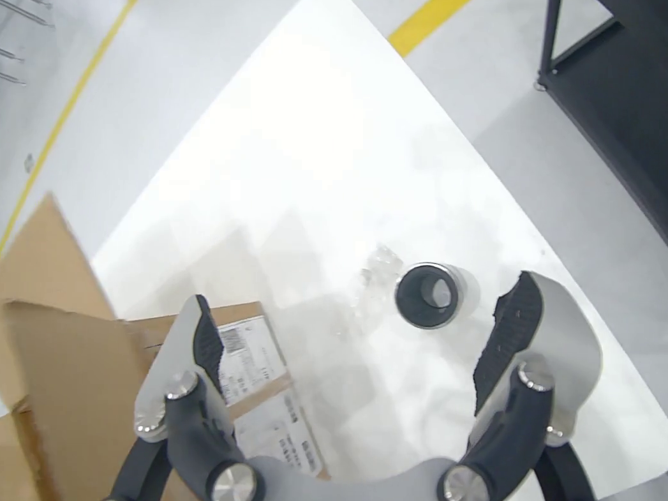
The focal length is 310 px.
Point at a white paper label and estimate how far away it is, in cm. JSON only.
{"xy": [252, 361], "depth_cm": 31.9}
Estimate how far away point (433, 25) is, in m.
0.88
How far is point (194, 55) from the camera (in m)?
1.36
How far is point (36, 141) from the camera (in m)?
2.13
